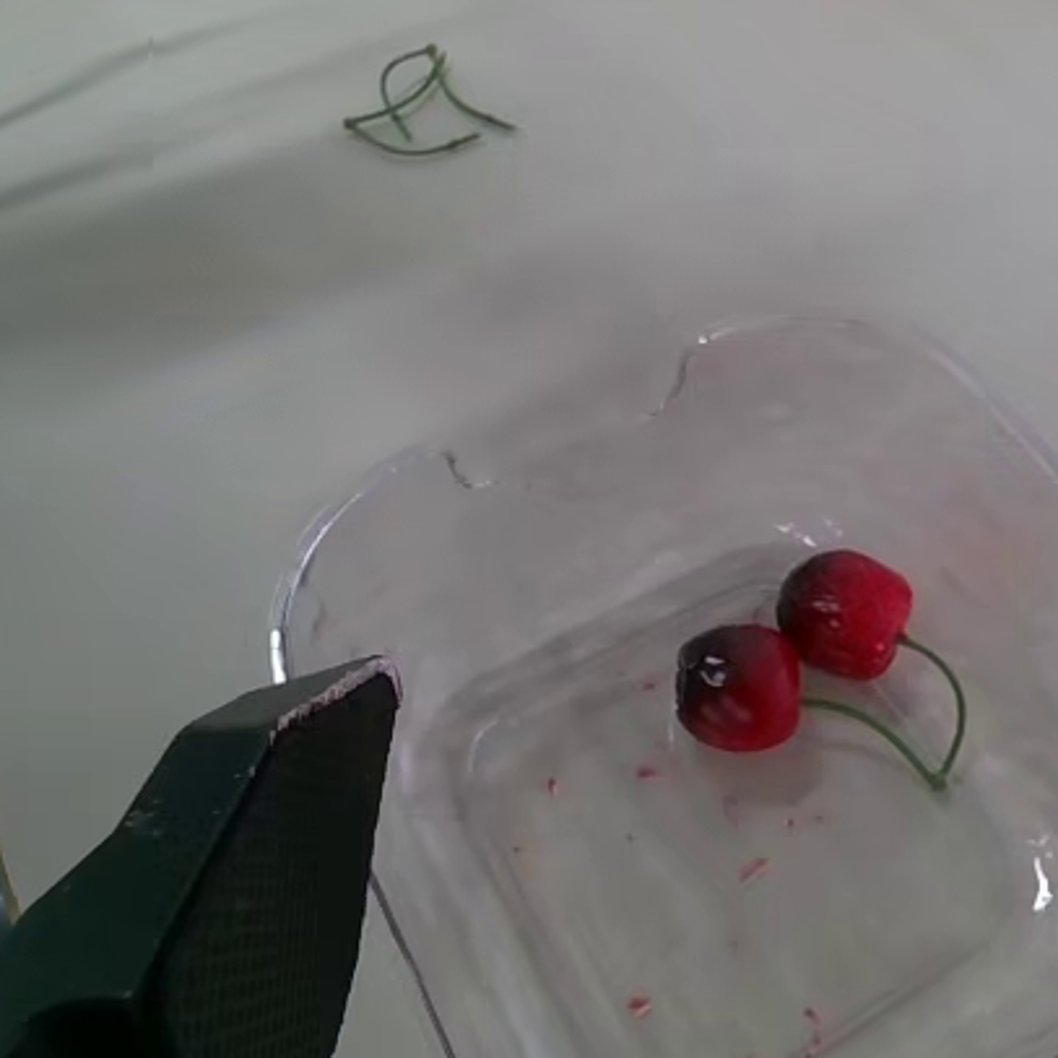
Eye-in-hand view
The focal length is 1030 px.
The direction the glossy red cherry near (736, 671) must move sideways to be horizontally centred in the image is left.
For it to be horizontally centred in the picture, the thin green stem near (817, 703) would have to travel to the left.
